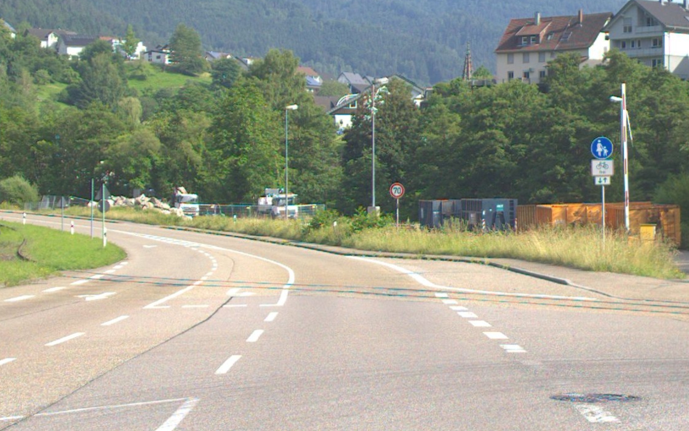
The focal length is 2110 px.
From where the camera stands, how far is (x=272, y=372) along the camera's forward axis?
20938 millimetres

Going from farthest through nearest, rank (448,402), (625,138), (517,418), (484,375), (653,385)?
(625,138) → (484,375) → (653,385) → (448,402) → (517,418)

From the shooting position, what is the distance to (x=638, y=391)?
60.2 ft

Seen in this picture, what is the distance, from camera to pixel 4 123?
59.1 metres

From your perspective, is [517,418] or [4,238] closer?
[517,418]

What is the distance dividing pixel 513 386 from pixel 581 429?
3.83 meters

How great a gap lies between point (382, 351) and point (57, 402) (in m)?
7.05

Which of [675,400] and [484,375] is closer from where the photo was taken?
[675,400]

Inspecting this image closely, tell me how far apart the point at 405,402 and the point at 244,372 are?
3893mm

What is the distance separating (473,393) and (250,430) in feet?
12.0

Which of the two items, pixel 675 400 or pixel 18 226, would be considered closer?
pixel 675 400

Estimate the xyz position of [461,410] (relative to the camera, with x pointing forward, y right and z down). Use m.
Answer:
(16.66, 0.93, 1.53)

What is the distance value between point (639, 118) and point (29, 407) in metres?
50.2

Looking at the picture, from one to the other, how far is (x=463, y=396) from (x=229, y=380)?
9.21 feet

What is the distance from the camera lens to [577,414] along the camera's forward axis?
1626 centimetres

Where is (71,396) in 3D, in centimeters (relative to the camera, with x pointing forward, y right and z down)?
(1838, -237, 156)

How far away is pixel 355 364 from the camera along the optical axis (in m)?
21.8

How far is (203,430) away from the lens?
15.2 m

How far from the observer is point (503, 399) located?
57.6 ft

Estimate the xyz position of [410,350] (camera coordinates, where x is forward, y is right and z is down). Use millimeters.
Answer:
(24014, 752, 1533)

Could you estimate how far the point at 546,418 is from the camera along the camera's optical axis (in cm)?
1581

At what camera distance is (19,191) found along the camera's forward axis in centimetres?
5904

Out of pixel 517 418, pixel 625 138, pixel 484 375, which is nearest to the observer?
pixel 517 418
